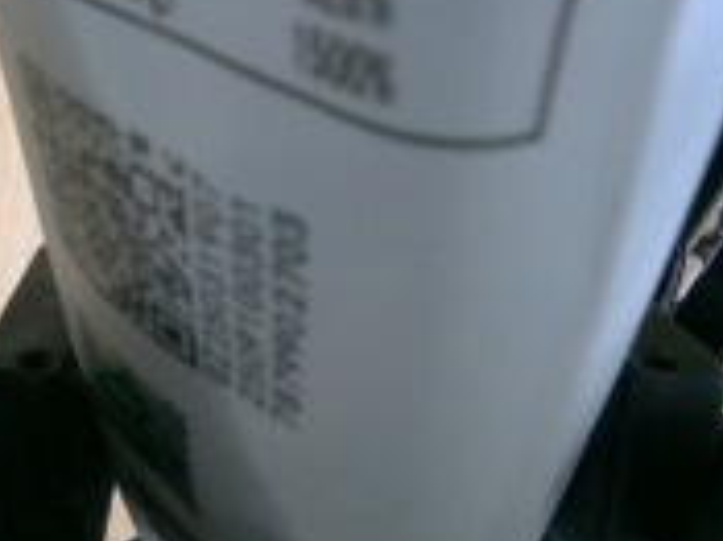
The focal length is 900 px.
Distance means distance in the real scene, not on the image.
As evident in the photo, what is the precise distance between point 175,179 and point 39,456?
0.121ft

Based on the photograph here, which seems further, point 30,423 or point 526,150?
point 30,423

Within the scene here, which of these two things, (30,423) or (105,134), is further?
(30,423)

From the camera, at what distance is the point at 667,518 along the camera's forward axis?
3.37 inches

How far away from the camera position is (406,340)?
0.058m

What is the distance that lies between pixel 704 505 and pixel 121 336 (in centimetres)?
5.2

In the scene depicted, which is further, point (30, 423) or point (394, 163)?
point (30, 423)

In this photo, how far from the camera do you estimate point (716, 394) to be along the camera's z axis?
8.3 cm

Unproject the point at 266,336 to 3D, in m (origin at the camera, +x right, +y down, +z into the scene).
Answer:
(-0.007, 0.005, 0.063)

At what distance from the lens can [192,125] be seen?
5.4 centimetres

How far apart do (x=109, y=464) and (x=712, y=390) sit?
0.055m

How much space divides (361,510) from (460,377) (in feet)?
0.057

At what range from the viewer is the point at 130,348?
0.240 feet

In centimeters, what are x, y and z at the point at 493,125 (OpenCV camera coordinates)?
(0.7, -0.7, 4.7)

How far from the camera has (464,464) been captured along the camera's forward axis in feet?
0.214

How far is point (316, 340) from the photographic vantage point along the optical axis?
6.1 centimetres

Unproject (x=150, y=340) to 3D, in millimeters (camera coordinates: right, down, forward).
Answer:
(-17, 6, 71)

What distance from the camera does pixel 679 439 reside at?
0.272ft

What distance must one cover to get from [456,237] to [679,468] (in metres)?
0.043

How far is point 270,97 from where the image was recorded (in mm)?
50
